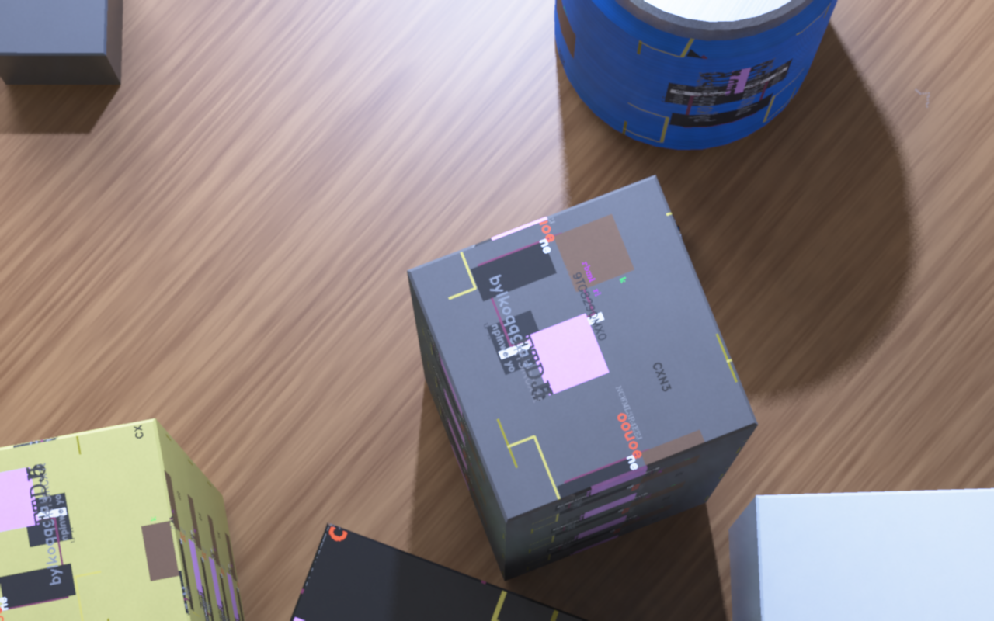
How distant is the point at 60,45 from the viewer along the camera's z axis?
903 mm

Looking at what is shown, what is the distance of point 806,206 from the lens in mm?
933

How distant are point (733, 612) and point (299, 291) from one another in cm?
17.4

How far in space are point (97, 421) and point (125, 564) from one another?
0.648 ft

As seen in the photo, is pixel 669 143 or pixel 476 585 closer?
pixel 476 585

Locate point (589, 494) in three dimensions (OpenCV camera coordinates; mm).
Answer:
(24, 47, 739)

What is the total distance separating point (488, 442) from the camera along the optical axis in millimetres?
731

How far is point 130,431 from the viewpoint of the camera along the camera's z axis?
73.4 centimetres

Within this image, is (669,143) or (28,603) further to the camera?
(669,143)

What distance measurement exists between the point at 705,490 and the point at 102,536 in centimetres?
21.4

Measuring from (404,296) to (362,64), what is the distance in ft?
0.258

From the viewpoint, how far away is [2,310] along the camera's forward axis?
92.7 centimetres

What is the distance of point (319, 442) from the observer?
0.920 meters

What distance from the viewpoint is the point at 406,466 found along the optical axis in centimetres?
91.8

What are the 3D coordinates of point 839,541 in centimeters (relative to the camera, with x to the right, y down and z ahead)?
(9.7, 6.6, 81.4)

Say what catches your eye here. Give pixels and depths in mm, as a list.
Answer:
- box [579, 376]: 734 mm

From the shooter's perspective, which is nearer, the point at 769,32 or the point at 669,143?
the point at 769,32

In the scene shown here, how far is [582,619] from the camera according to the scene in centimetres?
83.4
